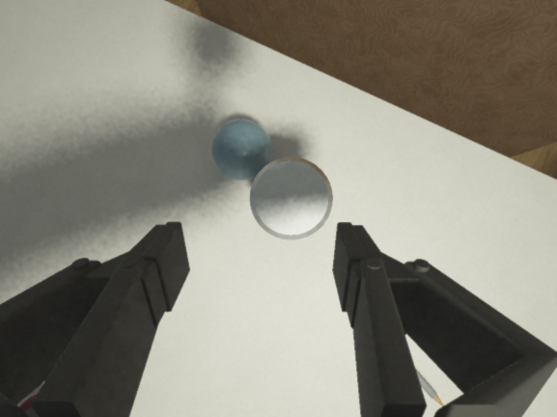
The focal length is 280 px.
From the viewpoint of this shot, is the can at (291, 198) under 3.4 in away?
No
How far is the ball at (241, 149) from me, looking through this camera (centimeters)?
28.0 cm
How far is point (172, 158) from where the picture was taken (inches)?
13.8 in
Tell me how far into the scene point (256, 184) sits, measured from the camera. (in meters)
0.220 m
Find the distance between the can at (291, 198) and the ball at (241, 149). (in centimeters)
9.3 cm
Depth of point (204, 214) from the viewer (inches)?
13.6 in
